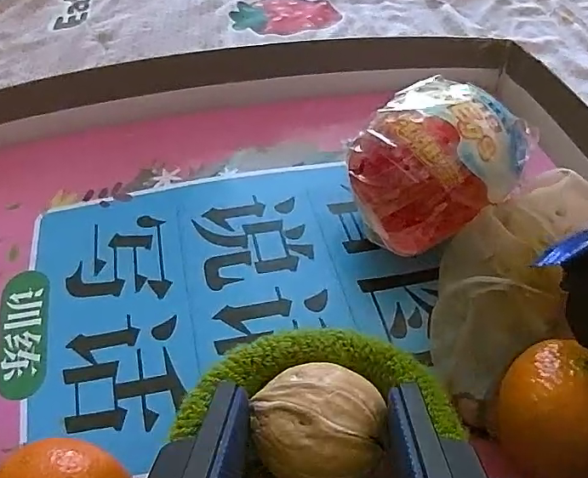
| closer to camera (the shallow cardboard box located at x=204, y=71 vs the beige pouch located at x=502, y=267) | The beige pouch. |
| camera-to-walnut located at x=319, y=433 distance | 11 cm. |
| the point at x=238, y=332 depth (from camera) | 16 cm. |
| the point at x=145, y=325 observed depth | 16 cm. |
